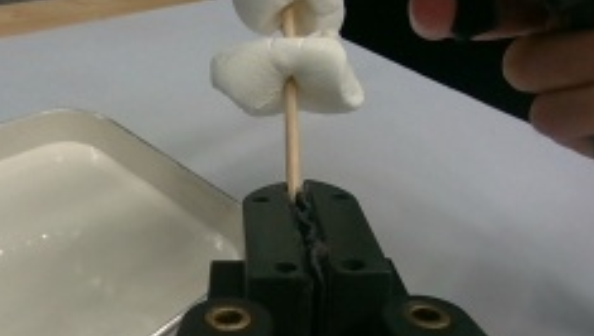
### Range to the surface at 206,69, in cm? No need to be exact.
43

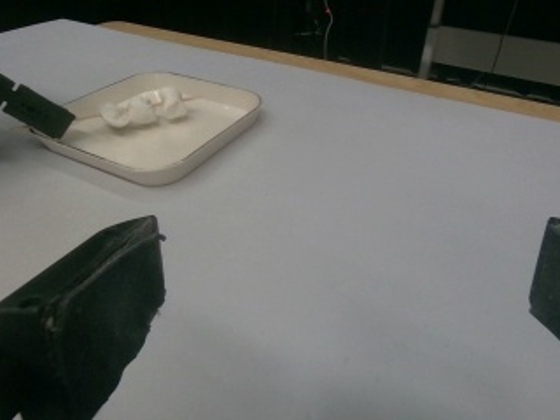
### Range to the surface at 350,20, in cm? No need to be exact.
172

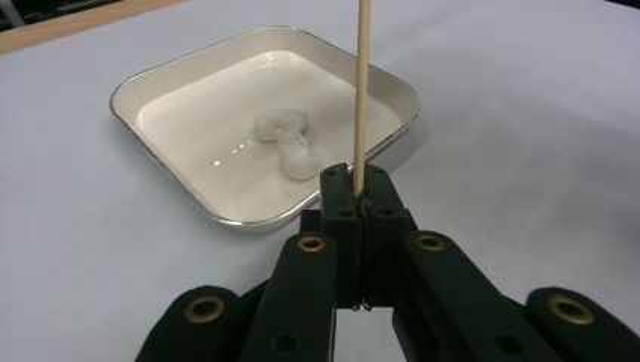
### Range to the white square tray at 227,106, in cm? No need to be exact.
22

